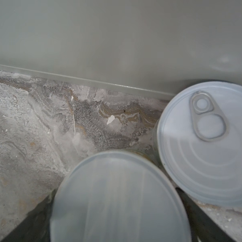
- the pull-tab can at x=222, y=144 from fingertips, gripper axes: Right by 7.1 cm, up by 3.4 cm, forward by 1.0 cm.
